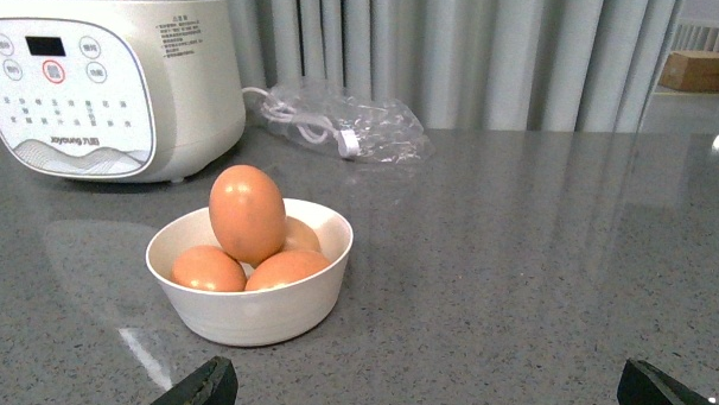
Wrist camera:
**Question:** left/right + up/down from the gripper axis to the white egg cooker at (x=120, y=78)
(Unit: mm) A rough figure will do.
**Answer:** 224 left, 10 up

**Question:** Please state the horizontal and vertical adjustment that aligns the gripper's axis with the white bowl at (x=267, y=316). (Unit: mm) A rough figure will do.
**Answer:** 67 left, 75 down

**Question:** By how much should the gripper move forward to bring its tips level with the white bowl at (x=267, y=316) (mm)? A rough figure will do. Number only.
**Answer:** 123

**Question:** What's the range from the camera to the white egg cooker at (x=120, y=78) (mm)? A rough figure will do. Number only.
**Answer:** 387

